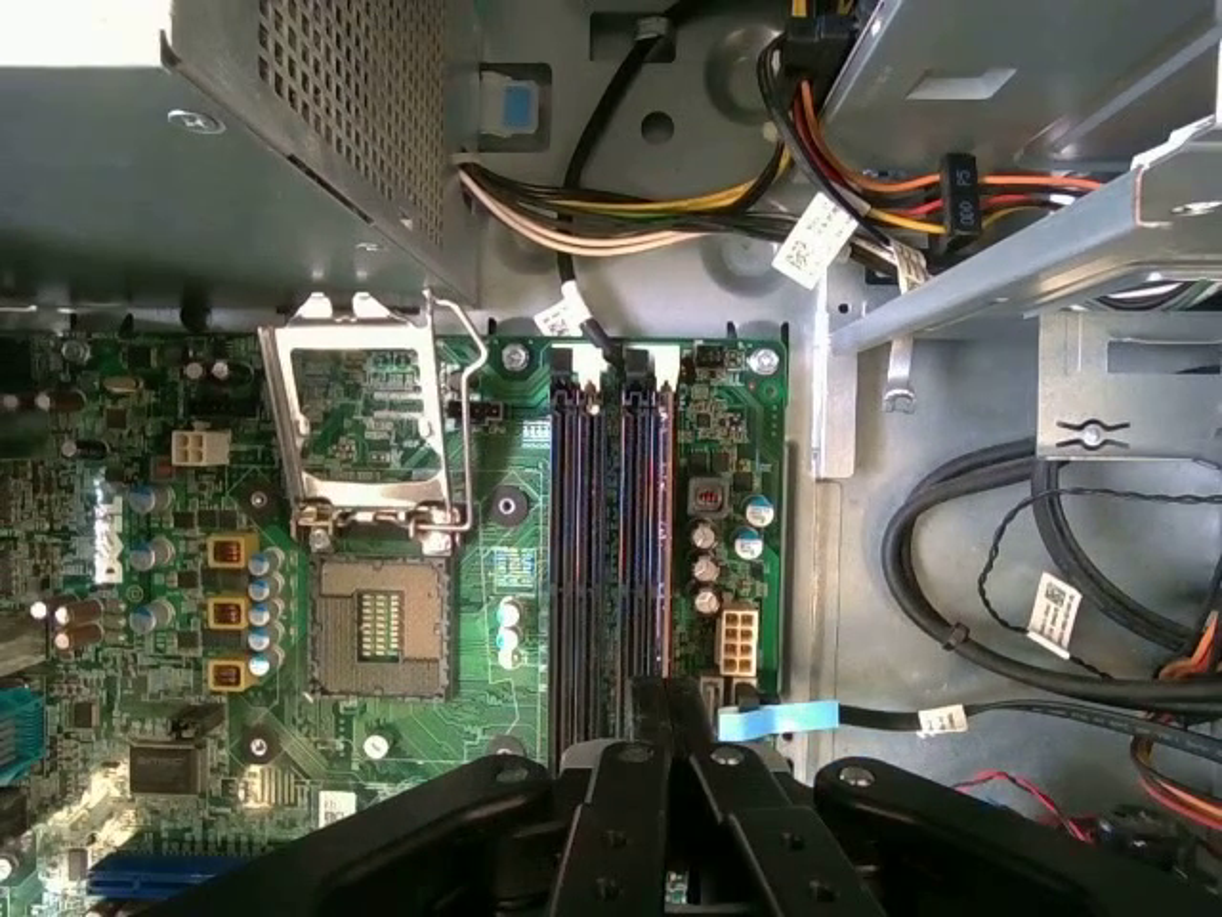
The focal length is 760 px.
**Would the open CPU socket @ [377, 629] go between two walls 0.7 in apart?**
No.

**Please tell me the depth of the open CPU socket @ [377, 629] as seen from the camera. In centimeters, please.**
22.3 cm from the camera.

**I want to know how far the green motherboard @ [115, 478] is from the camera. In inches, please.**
The green motherboard @ [115, 478] sits about 8.8 in away.

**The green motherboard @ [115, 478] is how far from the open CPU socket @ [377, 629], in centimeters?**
Somewhere around 9.1 cm.

